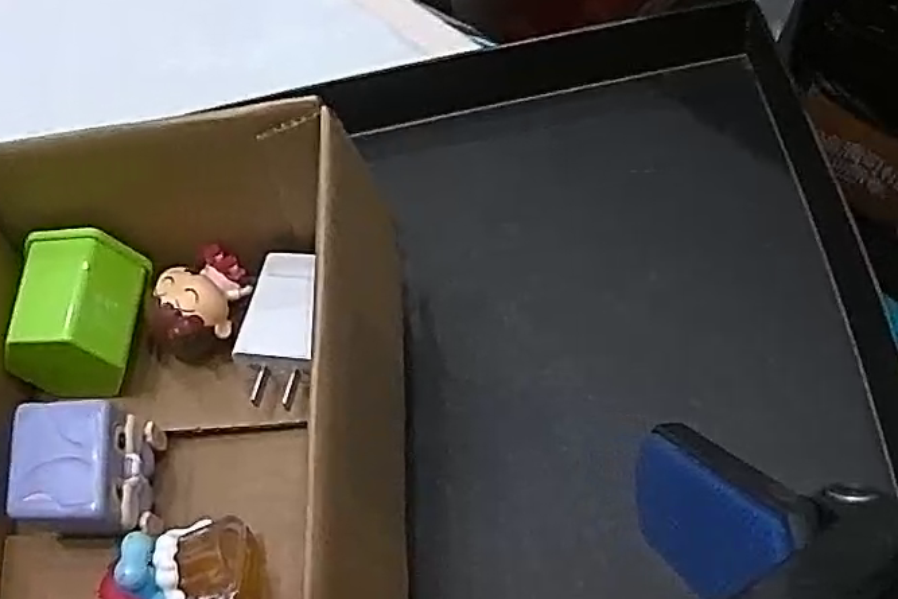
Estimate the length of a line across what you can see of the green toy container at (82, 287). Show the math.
True size ~ 4.9 cm
Edges: (14, 300), (136, 325)
Size in the image = sqrt((136 - 14)**2 + (325 - 300)**2) = 125 px
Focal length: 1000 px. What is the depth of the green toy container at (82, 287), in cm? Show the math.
Depth = focal length * true size / size in the image = 1000 * 4.9 / 125 = 39.2 cm
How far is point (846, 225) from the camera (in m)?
0.336
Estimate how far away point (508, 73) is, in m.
0.431
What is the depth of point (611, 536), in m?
0.325
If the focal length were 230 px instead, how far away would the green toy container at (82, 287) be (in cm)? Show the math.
Depth = focal length * true size / size in the image = 230 * 4.9 / 125 = 9.0 cm
